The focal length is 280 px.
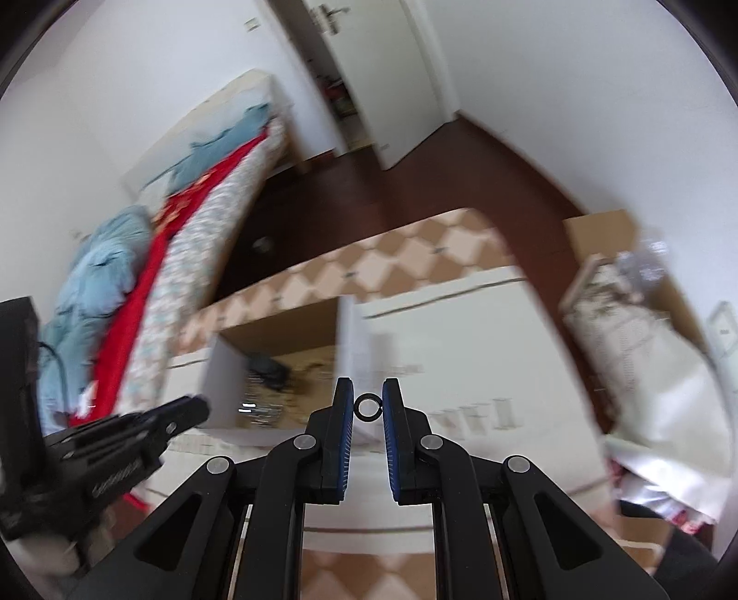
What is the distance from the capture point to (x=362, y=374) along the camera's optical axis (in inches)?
9.69

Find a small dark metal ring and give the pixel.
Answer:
(367, 408)

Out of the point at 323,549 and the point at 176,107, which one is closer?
the point at 323,549

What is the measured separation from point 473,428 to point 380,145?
1541mm

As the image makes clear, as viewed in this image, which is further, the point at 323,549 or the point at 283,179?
the point at 283,179

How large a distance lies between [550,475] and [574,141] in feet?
3.198

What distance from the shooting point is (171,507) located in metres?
0.042

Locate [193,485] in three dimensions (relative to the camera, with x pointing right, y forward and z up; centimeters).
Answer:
(-4.2, 5.0, -4.1)

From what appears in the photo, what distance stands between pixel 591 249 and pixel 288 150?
6.466 feet

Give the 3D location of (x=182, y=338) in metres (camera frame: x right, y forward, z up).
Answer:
(-0.352, 0.459, -0.046)

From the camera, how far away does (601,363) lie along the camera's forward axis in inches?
16.25

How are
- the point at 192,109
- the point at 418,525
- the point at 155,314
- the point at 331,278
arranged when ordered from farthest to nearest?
the point at 192,109, the point at 155,314, the point at 331,278, the point at 418,525

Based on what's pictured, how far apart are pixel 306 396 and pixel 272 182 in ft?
7.155

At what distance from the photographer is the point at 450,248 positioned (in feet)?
1.119

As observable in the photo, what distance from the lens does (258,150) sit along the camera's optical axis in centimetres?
117.0

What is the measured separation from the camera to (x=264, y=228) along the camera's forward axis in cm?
160.7

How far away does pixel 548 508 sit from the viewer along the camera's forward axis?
0.145ft

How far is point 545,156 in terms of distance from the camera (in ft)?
2.776
